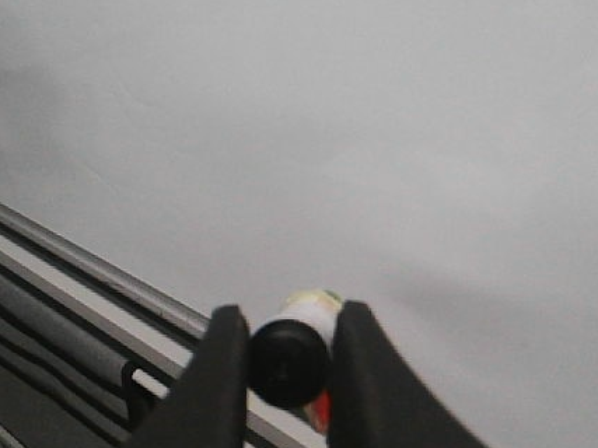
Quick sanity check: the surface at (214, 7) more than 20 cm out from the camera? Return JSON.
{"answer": true}
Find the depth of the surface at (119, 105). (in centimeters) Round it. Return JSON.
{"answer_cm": 40}
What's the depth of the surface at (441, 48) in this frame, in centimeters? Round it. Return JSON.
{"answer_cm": 25}
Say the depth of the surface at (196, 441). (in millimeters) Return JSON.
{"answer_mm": 76}
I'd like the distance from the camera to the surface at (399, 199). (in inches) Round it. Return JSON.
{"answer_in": 12}
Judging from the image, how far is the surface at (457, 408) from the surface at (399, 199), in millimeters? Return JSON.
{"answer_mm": 107}
